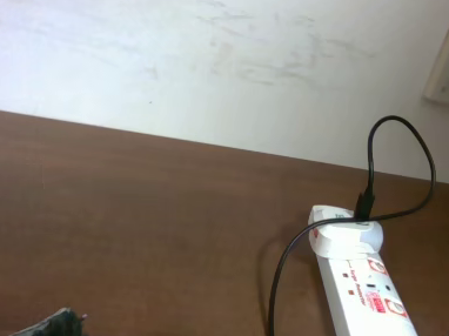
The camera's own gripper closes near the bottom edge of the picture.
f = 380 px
1. The power strip at (376, 334) relative to the end effector axis, up/down, as seen from the wrist camera? (Unit: inches) Format: JSON Positive means up.
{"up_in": -6.2}
2. Along the line the hand is pointing, how far ahead of the fingertips does the power strip at (376, 334) lie? (Unit: inches) Format: JSON
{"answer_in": 6.2}
3. Which direction, left or right, aligns the end effector with the power strip at (376, 334)? Format: JSON
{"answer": "right"}
